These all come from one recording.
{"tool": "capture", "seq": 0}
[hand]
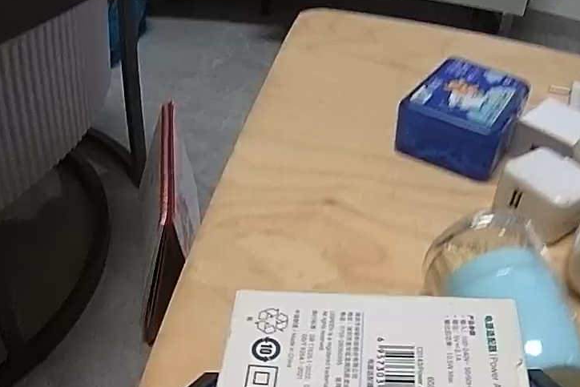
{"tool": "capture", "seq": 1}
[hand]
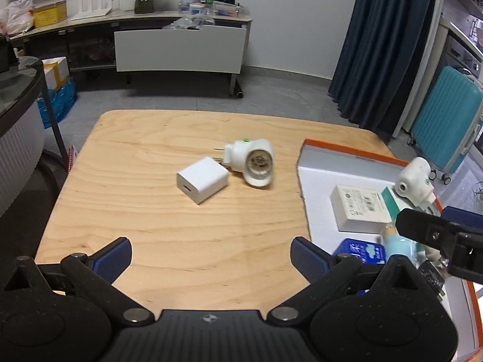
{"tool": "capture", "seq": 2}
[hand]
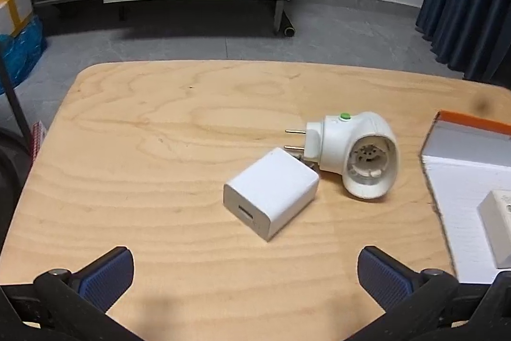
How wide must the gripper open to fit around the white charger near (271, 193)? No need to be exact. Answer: Approximately 6 centimetres.
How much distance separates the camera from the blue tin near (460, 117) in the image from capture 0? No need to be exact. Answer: Maybe 31 centimetres.
